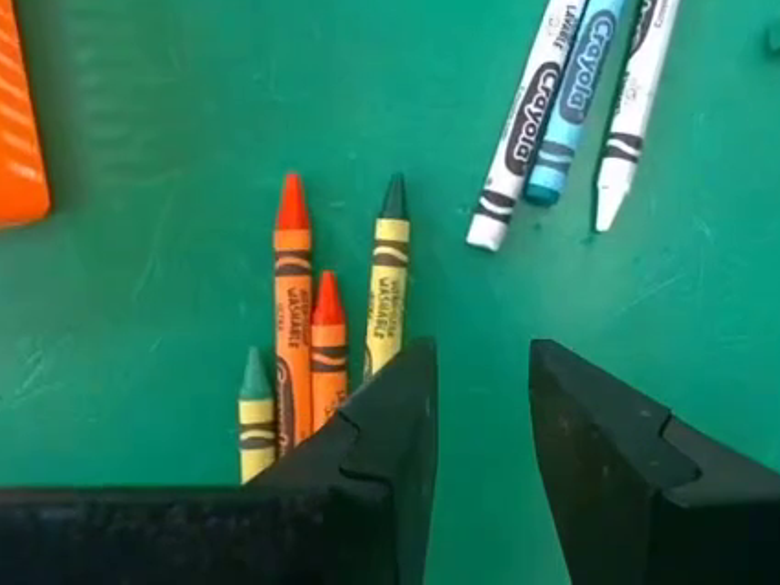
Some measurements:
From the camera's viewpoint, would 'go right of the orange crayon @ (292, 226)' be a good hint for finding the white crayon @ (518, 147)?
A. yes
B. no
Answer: A. yes
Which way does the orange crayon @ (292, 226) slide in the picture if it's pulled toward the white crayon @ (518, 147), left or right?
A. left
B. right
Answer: B. right
